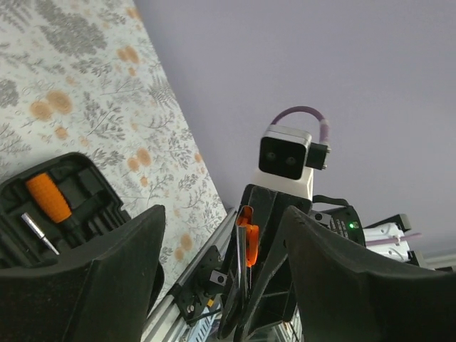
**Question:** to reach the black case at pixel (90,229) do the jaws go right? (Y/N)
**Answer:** N

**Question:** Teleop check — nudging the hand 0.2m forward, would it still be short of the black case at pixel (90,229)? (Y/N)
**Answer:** N

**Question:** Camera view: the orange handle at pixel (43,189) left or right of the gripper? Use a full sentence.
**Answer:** To grasp the orange handle at pixel (43,189), the jaws have to slide left.

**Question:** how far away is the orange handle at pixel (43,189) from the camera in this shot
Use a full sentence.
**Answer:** The camera depth at the orange handle at pixel (43,189) is 0.331m.

